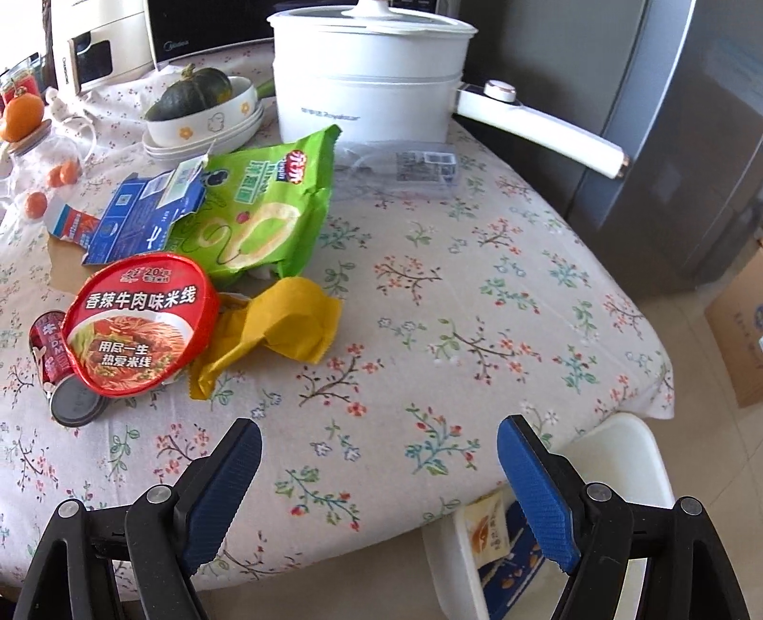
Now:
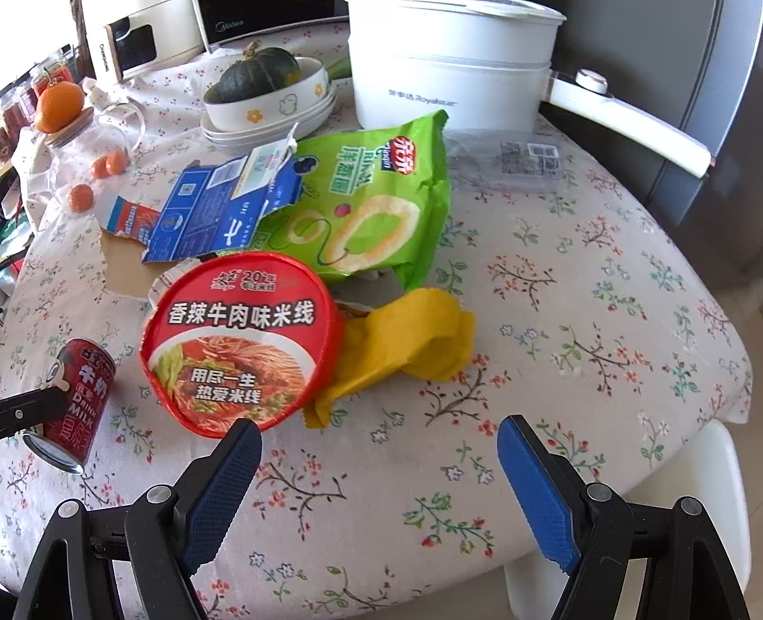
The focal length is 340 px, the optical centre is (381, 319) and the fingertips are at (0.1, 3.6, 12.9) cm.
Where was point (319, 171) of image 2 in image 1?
[229, 183]
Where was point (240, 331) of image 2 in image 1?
[139, 312]
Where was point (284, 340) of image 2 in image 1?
[172, 317]
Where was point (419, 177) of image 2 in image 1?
[305, 186]
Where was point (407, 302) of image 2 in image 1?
[274, 288]
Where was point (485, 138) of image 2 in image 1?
[385, 149]
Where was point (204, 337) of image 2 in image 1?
[111, 317]
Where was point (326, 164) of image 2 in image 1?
[236, 177]
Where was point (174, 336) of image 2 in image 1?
[89, 317]
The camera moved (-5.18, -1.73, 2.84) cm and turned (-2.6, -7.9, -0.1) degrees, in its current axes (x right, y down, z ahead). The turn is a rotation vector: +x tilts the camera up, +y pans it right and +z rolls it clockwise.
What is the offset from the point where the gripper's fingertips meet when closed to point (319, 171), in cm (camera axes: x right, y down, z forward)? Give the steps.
Same point in image 1: (229, 183)
Lens distortion: too large to triangulate
Depth by eye ≈ 24.7 cm
Right of the camera ≈ -4.9 cm
Down from the camera ≈ -11.7 cm
Offset = (right, down, depth) - fingertips = (-4.9, -11.7, 24.7) - (0.1, 3.6, 12.9) = (-5.0, -15.3, 11.8) cm
Between the fingers? no
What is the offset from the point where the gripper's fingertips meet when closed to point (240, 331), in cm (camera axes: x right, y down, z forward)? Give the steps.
Same point in image 1: (139, 312)
Lens distortion: too large to triangulate
Depth by eye ≈ 17.7 cm
Right of the camera ≈ -7.8 cm
Down from the camera ≈ 0.7 cm
Offset = (right, down, depth) - fingertips = (-7.8, 0.7, 17.7) - (0.1, 3.6, 12.9) = (-7.9, -2.9, 4.8) cm
Between the fingers? no
